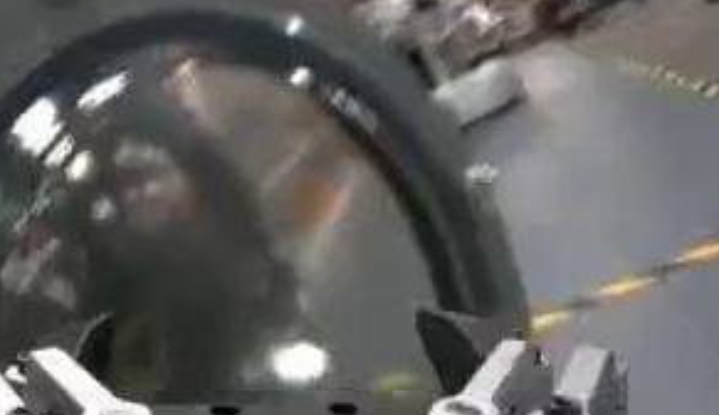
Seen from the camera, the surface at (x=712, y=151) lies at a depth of 248.6 centimeters.
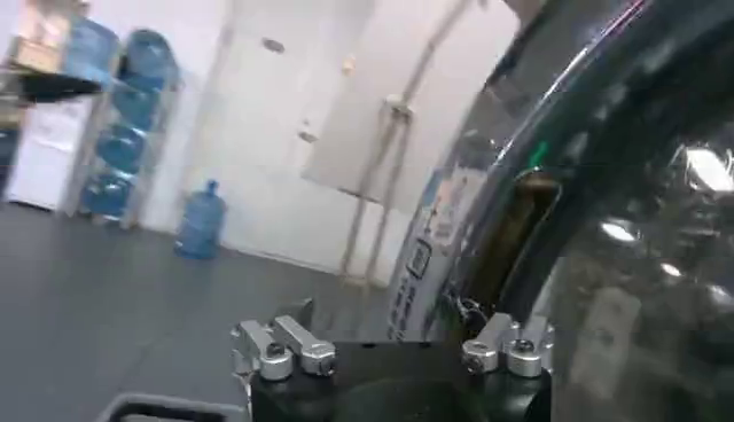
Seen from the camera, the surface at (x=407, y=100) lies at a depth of 142.7 centimeters.
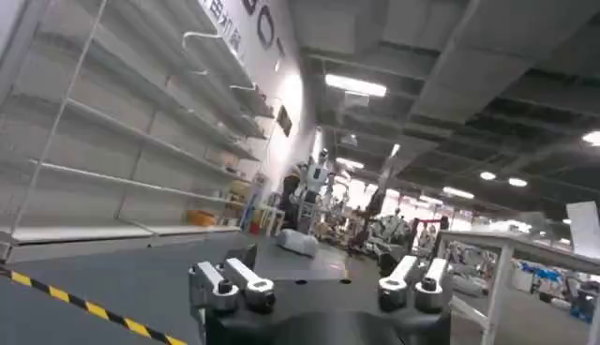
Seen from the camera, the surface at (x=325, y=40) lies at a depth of 551.4 centimeters.
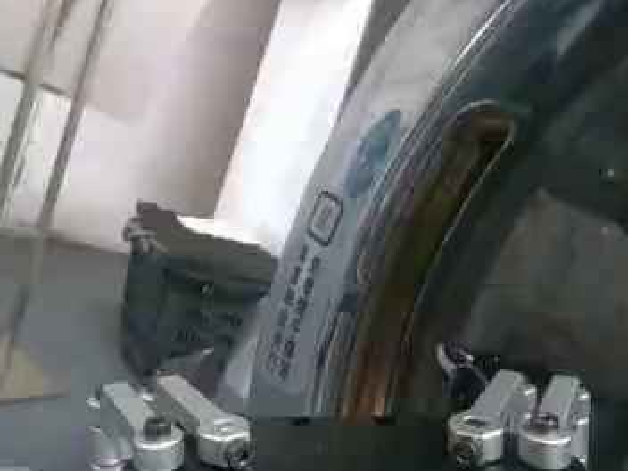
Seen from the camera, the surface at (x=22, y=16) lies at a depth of 118.9 centimeters.
